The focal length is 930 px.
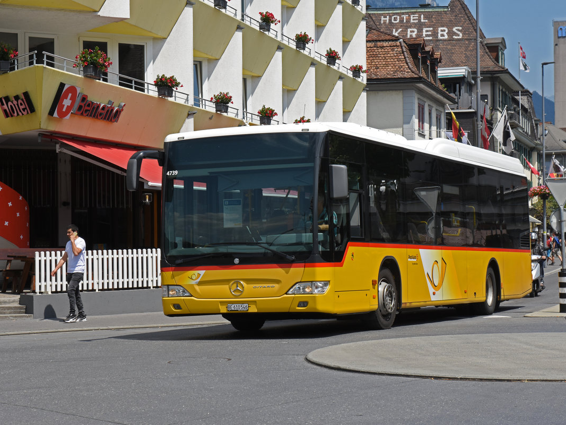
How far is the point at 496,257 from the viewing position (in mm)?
19172

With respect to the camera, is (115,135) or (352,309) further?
(115,135)

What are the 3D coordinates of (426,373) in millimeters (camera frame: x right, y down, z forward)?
(1374, 1545, 8918)

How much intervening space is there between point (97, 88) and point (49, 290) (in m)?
5.61

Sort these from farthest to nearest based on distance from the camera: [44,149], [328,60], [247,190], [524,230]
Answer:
[328,60] > [44,149] > [524,230] > [247,190]

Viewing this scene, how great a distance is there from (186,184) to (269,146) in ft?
4.29

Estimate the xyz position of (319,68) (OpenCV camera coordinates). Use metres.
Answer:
(1.41, -5.64, 36.48)

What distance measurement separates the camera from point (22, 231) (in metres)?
22.1

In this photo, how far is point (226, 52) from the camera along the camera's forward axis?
29.1 metres

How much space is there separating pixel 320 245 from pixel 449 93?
151 ft

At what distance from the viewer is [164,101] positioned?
25.1 metres

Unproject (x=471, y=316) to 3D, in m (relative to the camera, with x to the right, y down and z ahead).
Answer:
(3.77, 2.07, 18.56)

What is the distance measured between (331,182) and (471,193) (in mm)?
5904

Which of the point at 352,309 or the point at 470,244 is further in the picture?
the point at 470,244

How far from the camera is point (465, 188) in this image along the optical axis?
693 inches

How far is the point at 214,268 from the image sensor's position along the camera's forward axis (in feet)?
42.5

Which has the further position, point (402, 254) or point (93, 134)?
point (93, 134)

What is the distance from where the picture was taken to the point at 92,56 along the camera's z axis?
72.1ft

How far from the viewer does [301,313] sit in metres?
12.9

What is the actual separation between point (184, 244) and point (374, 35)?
3996 centimetres

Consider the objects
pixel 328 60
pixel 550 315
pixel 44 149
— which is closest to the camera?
pixel 550 315

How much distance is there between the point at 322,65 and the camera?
36637 mm

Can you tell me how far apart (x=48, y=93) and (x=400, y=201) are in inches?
384
